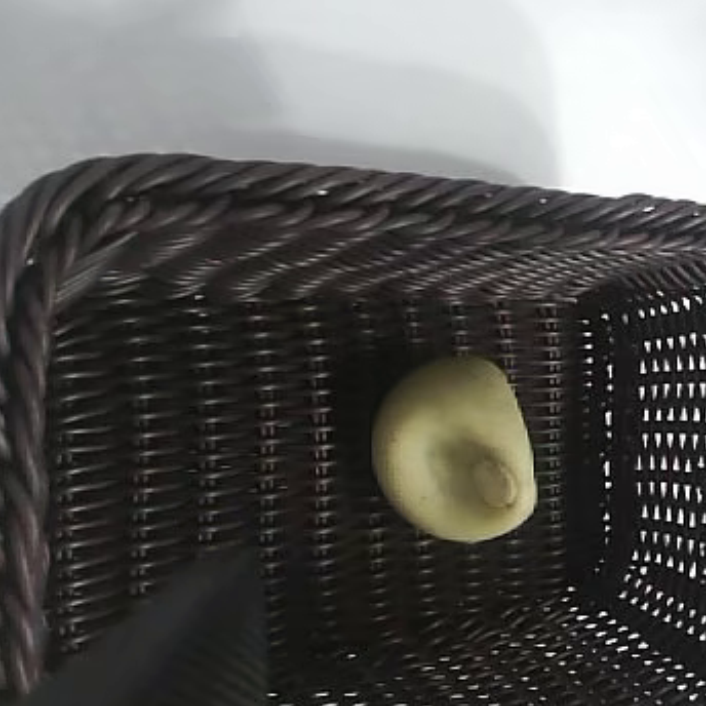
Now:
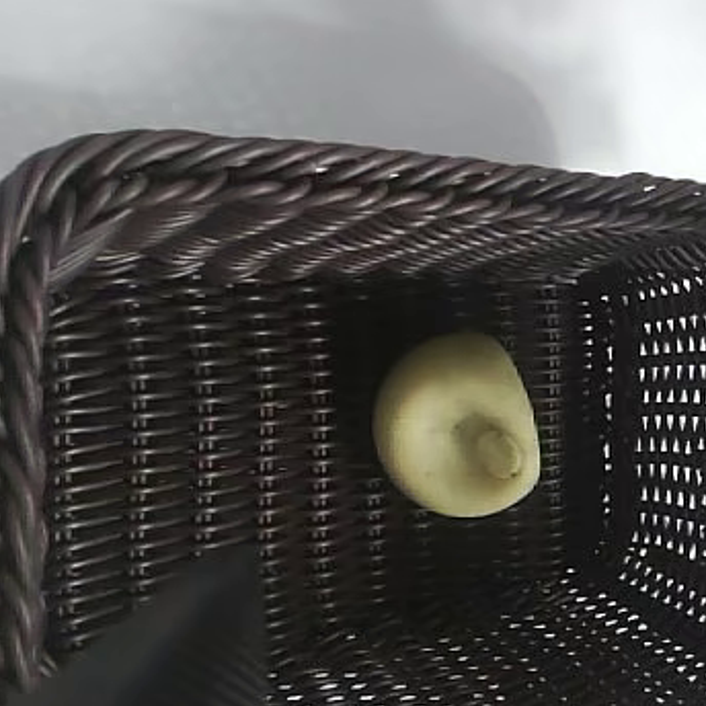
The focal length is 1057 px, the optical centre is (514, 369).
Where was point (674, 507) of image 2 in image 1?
[674, 525]
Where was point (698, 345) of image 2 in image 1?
[698, 364]
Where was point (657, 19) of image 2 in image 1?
[656, 40]
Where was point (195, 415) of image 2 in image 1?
[197, 434]
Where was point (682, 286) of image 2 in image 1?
[681, 305]
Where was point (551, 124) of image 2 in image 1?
[551, 143]
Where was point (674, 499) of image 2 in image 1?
[674, 517]
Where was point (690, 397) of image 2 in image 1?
[690, 415]
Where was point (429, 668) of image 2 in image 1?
[430, 686]
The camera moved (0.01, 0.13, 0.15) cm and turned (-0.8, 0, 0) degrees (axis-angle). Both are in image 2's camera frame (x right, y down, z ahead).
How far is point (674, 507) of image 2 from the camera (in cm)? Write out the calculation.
Match in image 1: (674, 525)
Lens distortion: small
With the camera's turn undone = (674, 525) rotated by (0.8, 0, 0) degrees = (674, 510)
Disparity in y = 510 - 507 = 3 px, too small to triangulate
Estimated depth ≈ 39.6 cm
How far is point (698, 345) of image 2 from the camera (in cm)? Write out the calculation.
Match in image 1: (698, 364)
Lens distortion: small
With the camera's turn undone = (698, 364) rotated by (0.8, 0, 0) degrees = (698, 349)
Disparity in y = 349 - 345 = 4 px, too small to triangulate
Estimated depth ≈ 38.5 cm
